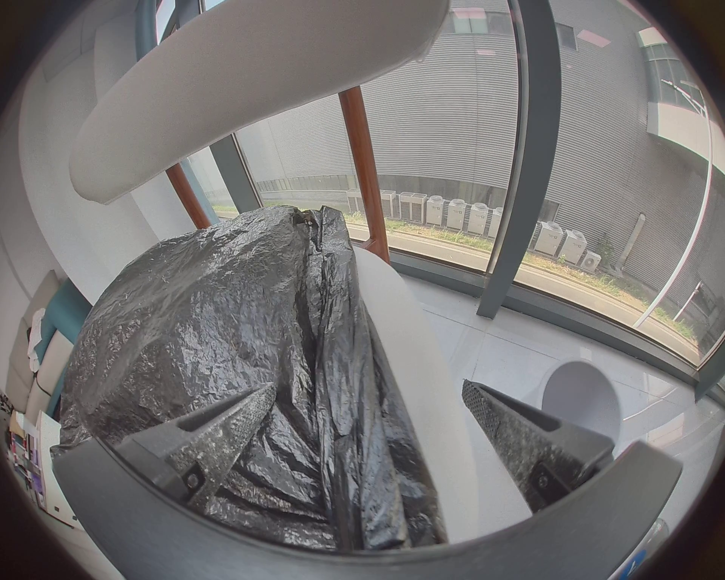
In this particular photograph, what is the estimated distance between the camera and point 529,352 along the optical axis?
1.617ft

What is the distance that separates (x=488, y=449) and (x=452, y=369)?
0.792 feet

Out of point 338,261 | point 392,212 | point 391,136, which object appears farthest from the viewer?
point 392,212

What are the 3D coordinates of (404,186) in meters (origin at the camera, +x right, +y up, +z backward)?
(0.152, 0.383, -0.652)

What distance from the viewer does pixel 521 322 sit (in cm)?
56.9

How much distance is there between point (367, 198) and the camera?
26.1 centimetres

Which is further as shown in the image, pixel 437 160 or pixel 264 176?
pixel 264 176

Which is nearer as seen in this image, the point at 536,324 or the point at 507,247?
the point at 507,247

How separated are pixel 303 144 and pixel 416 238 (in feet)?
2.218

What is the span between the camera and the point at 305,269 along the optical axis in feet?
0.539

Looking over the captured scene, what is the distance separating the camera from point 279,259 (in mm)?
159

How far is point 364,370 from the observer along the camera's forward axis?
105 millimetres

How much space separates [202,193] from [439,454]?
85.11 inches

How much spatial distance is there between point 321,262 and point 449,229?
641 mm

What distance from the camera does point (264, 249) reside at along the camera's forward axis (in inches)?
6.42

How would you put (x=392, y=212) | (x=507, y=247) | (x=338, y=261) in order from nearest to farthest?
(x=338, y=261) → (x=507, y=247) → (x=392, y=212)

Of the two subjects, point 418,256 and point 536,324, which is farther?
point 418,256

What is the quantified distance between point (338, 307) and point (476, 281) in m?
0.684

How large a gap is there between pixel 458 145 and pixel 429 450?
0.689m

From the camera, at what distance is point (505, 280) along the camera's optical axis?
485 mm

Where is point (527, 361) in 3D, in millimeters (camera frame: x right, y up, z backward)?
(512, -217, -477)

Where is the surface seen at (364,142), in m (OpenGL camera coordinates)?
(0.002, 0.184, -0.205)

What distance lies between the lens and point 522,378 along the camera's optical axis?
448 millimetres
